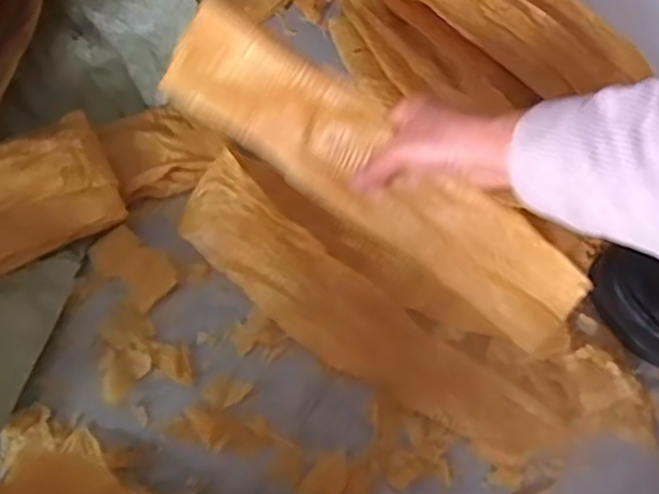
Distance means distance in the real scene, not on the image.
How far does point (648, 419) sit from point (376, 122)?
34.6 cm

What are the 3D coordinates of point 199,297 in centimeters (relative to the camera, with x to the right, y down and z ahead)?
(-11.0, 4.2, 61.0)

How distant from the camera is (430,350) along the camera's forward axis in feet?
1.943

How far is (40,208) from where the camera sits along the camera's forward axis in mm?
581

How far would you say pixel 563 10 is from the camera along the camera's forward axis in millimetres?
614

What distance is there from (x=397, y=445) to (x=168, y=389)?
194 millimetres

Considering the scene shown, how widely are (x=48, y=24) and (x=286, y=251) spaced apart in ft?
0.996

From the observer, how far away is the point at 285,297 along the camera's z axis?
596 millimetres

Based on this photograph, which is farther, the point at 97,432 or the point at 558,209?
the point at 97,432

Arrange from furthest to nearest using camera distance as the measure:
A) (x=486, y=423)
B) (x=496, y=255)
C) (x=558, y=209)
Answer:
(x=486, y=423), (x=496, y=255), (x=558, y=209)

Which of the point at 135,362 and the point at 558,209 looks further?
the point at 135,362

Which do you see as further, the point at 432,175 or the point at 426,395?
the point at 426,395

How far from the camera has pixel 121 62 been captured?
2.150ft

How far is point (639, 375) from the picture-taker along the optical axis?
598mm

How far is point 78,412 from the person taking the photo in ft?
1.937

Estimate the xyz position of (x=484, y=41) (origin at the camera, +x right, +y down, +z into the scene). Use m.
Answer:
(0.141, -0.187, 0.613)

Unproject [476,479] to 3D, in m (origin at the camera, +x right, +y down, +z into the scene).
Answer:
(0.122, 0.190, 0.578)

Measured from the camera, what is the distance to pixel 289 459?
58.3 cm

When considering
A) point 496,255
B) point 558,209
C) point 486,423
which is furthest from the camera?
point 486,423

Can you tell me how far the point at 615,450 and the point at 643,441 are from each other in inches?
1.02

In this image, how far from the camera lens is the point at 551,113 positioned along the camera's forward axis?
1.297 ft

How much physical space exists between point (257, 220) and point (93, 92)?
20.3 centimetres

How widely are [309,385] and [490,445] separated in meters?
0.158
